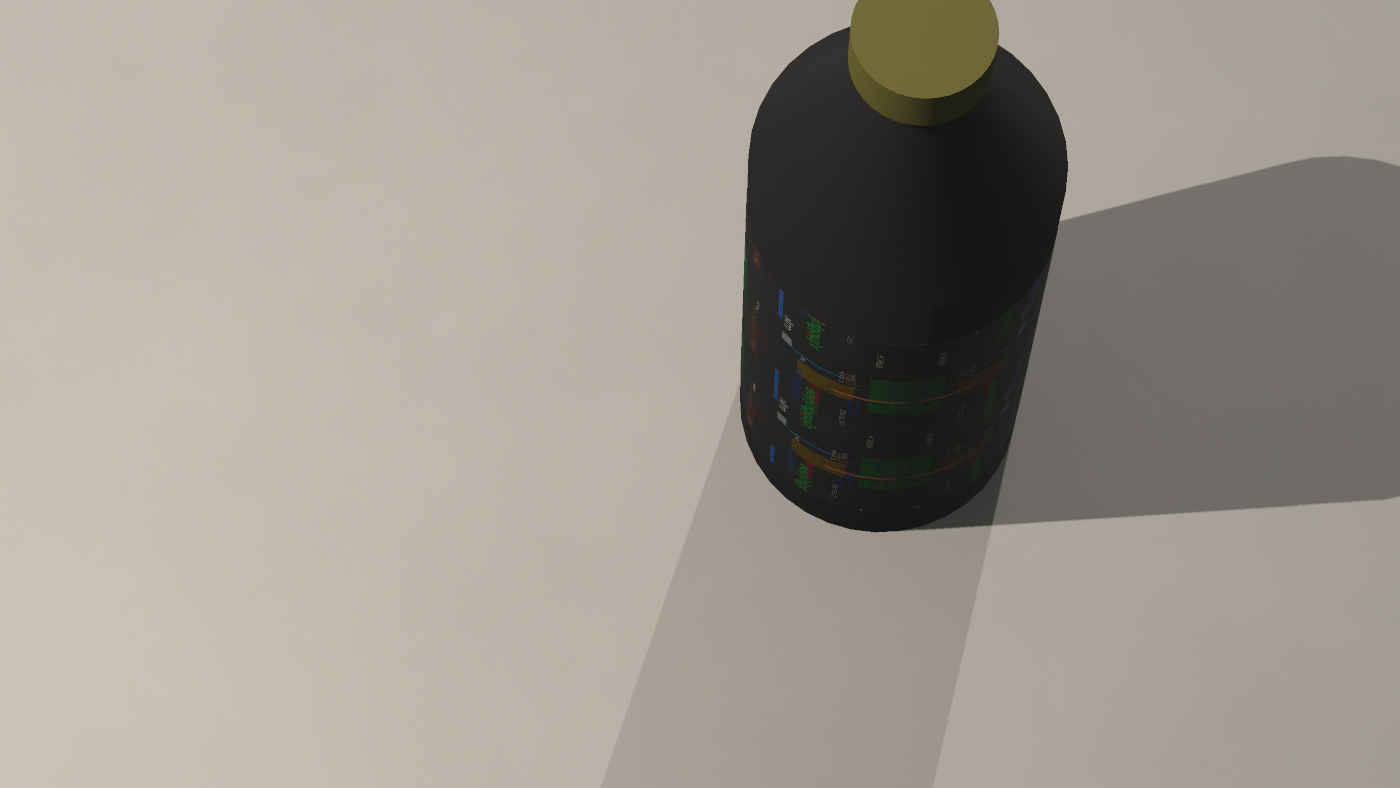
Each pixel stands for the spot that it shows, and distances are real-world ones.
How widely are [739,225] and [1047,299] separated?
80 mm

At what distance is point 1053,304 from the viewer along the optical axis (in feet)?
3.318

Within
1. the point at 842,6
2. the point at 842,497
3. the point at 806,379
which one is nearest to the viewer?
the point at 806,379

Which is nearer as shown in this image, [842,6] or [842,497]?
[842,497]

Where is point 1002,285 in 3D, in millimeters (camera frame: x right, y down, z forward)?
(65, -23, 856)

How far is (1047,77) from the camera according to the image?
103.4 centimetres

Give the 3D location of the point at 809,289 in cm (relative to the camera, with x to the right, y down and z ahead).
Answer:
(2.4, -2.3, 86.2)

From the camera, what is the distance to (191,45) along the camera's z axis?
103.6cm

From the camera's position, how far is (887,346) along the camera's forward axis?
873 millimetres

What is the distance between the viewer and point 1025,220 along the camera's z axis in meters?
0.850

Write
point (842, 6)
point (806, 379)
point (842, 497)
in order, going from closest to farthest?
1. point (806, 379)
2. point (842, 497)
3. point (842, 6)

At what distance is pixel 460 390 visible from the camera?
1.003m

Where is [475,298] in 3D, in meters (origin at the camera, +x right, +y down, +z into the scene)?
(-0.057, -0.024, 1.011)

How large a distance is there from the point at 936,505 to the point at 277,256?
180 mm

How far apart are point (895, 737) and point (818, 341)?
130 millimetres

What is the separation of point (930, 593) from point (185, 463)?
0.616 feet

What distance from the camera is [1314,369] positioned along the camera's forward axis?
39.58 inches

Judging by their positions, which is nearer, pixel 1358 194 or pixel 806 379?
pixel 806 379

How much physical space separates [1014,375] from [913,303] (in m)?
0.085

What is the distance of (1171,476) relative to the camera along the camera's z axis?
3.264 ft

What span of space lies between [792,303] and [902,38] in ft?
0.299

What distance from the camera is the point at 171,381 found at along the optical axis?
1.003 metres

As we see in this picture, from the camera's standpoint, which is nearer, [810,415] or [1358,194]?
[810,415]
